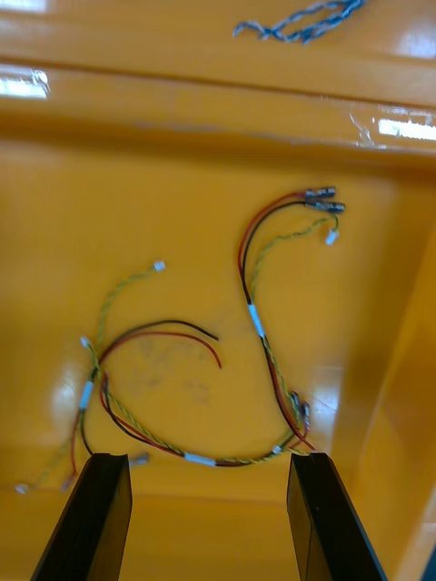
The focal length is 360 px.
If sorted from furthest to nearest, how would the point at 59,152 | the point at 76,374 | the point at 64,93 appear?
the point at 76,374 > the point at 59,152 > the point at 64,93

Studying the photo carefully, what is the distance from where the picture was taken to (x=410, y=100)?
5.21 inches

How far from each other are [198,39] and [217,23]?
6.6cm

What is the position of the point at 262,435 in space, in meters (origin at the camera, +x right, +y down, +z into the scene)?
(0.039, 0.109, 0.267)

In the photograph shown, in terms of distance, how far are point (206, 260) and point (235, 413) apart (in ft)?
0.38

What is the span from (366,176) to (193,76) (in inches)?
4.76

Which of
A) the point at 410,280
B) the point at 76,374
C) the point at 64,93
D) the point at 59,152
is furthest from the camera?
the point at 76,374

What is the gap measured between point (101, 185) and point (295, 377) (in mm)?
177

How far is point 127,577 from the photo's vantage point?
0.24 meters

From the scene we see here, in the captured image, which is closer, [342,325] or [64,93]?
[64,93]

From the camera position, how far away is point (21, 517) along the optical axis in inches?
10.43

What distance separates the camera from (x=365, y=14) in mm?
175

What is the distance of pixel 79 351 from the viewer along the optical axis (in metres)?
0.24

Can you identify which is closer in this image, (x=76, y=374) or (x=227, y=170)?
(x=227, y=170)

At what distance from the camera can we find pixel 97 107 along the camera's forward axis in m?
0.13

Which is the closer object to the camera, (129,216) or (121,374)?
(129,216)

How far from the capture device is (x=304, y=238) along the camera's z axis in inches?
8.47

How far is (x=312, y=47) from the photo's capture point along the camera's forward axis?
0.417 feet

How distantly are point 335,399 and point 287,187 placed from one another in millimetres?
154

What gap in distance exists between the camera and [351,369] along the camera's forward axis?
24.8cm

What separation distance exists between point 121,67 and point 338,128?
8.3cm

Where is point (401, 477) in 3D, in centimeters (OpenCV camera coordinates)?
(12.3, 12.1, 22.9)

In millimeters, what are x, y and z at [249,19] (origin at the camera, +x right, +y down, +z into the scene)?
(19, -134, 175)
